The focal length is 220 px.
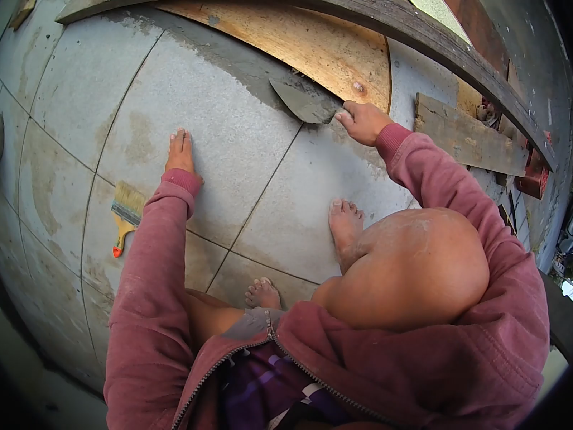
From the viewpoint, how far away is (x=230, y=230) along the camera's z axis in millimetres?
503

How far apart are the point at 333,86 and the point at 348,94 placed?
3.8 centimetres

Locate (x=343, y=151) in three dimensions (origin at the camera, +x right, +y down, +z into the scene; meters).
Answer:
(0.134, -0.147, 0.488)

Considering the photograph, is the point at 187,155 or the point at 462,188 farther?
the point at 187,155

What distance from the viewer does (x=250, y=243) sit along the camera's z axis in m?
0.523

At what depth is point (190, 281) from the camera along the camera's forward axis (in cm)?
53.5

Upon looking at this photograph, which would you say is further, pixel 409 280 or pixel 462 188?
pixel 462 188

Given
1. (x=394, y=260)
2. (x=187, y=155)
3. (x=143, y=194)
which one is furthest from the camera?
(x=143, y=194)

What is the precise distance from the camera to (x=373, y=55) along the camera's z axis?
407 mm

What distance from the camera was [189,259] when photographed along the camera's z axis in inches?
20.14

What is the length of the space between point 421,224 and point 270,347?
17.3 cm

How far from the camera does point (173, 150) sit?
1.209 ft

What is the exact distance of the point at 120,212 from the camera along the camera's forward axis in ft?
1.345

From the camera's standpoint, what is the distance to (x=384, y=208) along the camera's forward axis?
56.8 cm

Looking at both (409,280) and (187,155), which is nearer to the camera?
(409,280)

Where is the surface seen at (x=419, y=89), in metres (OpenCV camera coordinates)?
(0.378, -0.333, 0.456)

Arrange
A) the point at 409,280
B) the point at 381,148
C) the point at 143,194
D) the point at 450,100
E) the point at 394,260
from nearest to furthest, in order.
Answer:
1. the point at 409,280
2. the point at 394,260
3. the point at 381,148
4. the point at 143,194
5. the point at 450,100

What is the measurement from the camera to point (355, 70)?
41.0cm

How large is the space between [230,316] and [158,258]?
0.162 meters

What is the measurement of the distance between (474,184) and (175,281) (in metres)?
0.413

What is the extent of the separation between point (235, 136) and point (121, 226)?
356 millimetres

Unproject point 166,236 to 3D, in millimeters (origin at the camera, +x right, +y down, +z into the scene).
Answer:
(-157, 33, 261)

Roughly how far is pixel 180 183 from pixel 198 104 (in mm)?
183
